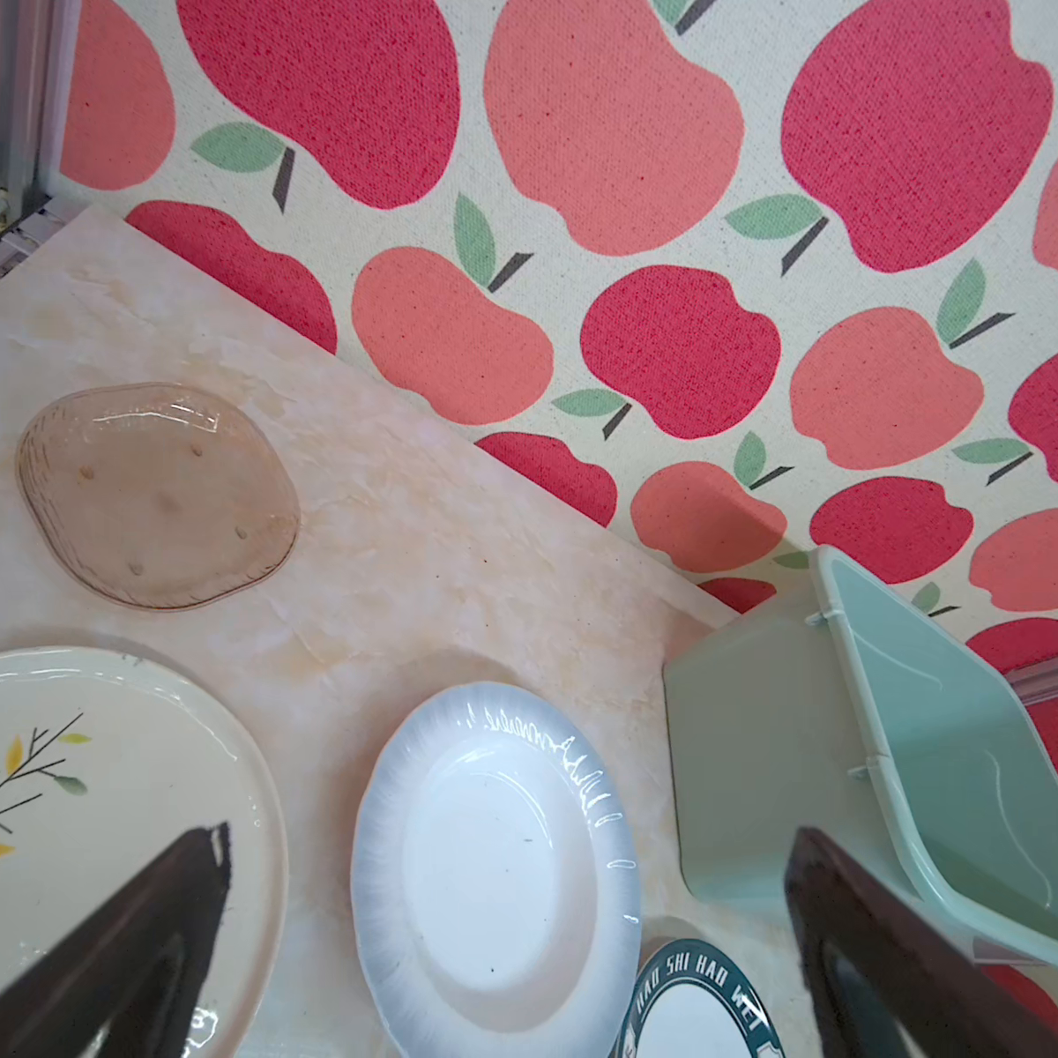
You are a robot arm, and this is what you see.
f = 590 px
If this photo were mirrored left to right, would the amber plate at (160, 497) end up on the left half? no
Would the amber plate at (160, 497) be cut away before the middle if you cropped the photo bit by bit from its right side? no
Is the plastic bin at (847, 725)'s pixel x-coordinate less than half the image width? no
